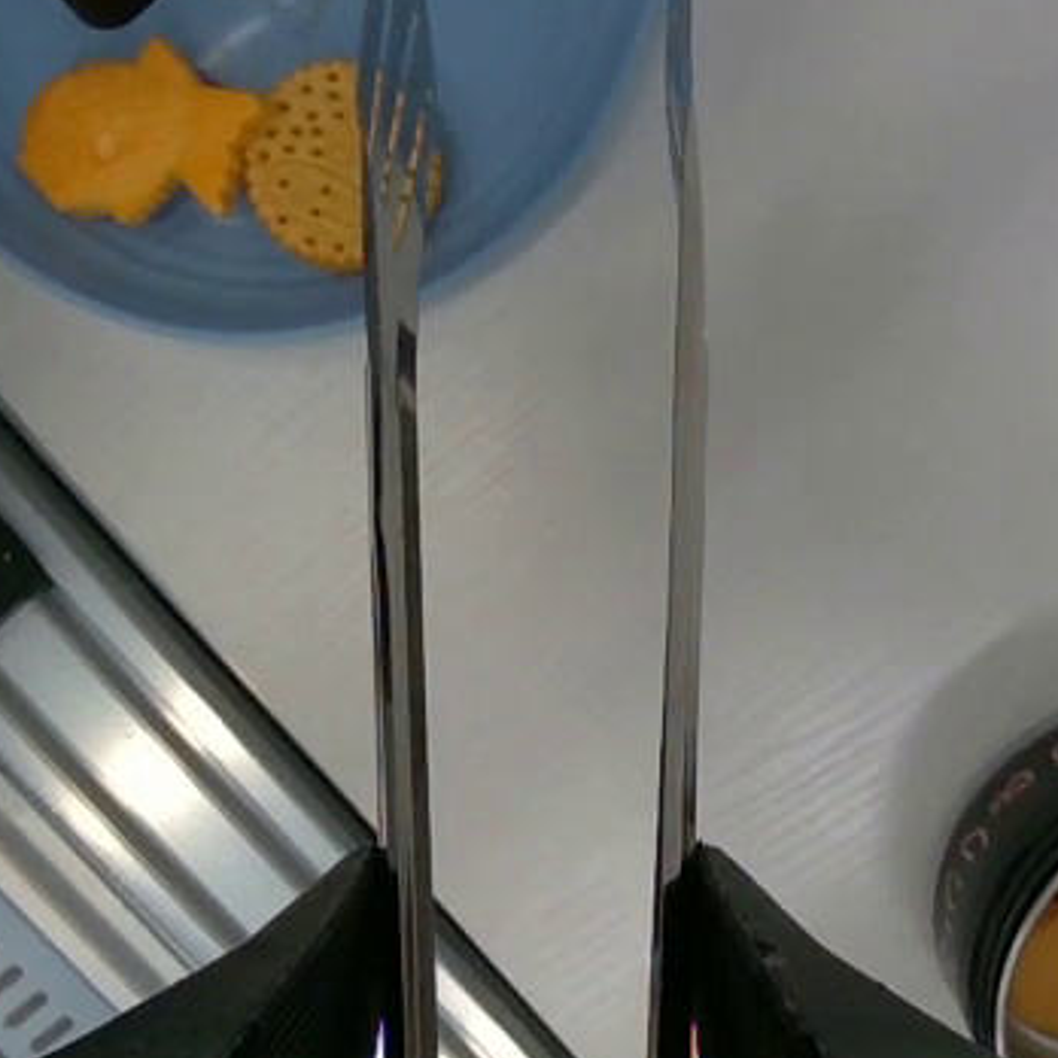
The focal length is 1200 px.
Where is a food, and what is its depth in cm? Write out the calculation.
Location: (120, 129)
Edge pixels: (36, 101), (241, 169)
Size in pixels = √((241 − 36)² + (169 − 101)²) = 216 px
Physical size ≈ 5.1 cm
Depth = focal length × physical size ÷ size in pixels = 1200 × 5.1 ÷ 216 = 28.3 cm
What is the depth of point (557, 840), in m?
0.341
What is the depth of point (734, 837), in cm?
33.7
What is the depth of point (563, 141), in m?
0.276
